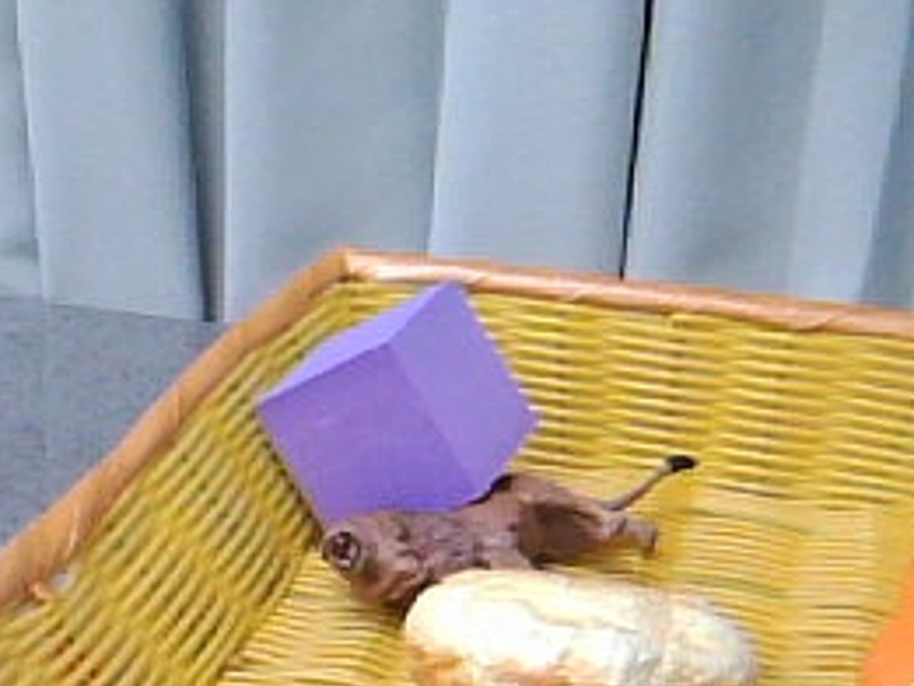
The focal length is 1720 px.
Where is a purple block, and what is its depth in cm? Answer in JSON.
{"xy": [404, 411], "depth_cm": 53.9}
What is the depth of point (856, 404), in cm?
61.3
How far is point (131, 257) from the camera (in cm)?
82.5
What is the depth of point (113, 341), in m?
0.80
